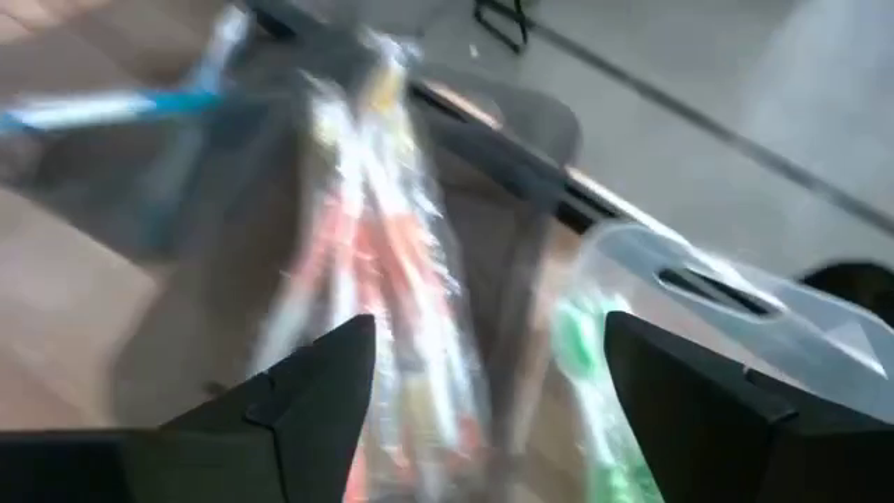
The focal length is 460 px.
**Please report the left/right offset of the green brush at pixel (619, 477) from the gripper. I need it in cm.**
6.0 to the right

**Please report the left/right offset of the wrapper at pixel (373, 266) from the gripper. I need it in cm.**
4.7 to the left

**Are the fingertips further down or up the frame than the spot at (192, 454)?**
up

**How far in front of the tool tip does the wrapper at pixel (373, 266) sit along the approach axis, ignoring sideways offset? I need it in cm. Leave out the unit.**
8.8

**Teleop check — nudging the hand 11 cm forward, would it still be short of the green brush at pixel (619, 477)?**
no

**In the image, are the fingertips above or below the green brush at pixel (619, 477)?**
above

